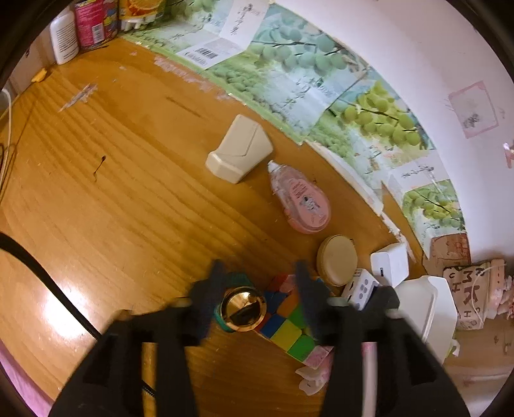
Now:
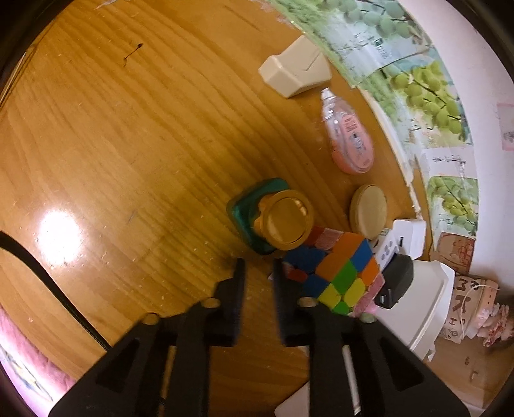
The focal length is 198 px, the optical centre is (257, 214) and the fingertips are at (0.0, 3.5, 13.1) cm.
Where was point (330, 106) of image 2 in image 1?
[277, 178]
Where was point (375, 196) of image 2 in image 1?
[340, 244]
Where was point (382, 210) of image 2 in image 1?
[350, 254]
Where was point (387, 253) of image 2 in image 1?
[364, 291]
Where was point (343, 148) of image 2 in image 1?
[296, 216]
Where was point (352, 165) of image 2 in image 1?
[308, 229]
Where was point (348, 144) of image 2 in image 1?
[300, 210]
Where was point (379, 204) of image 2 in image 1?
[345, 250]
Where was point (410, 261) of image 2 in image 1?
[392, 290]
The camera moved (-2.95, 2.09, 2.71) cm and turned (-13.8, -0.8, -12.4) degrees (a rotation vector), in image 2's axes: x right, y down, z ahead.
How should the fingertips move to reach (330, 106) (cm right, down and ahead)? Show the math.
In image 1: (277, 178)
Lens distortion: too large to triangulate
Estimated depth ≈ 13.8 cm
Right of the camera ≈ 6.0 cm
Down from the camera ≈ -8.9 cm
Offset = (right, down, depth) - fingertips = (6.0, -8.9, 13.8) - (0.0, 3.5, 13.1) = (6.0, -12.4, 0.7) cm
Between the fingers? no
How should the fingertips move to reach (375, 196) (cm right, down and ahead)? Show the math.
In image 1: (340, 244)
Lens distortion: too large to triangulate
Estimated depth ≈ 16.4 cm
Right of the camera ≈ 11.2 cm
Down from the camera ≈ -1.7 cm
Offset = (right, down, depth) - fingertips = (11.2, -1.7, 16.4) - (0.0, 3.5, 13.1) = (11.2, -5.2, 3.3) cm
Between the fingers? no
